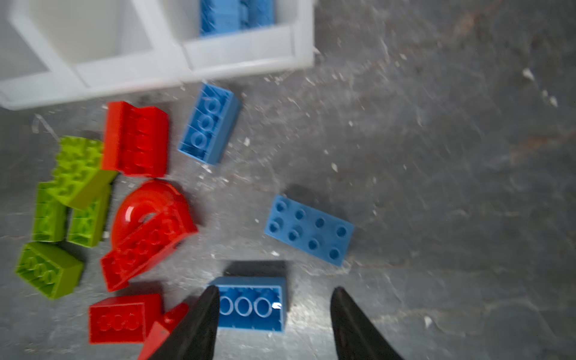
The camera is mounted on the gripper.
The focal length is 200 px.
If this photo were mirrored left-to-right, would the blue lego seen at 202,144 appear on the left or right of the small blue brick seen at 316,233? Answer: right
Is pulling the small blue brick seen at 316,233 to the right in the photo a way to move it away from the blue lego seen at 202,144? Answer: yes
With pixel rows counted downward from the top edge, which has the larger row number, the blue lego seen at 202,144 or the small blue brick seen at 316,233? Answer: the small blue brick
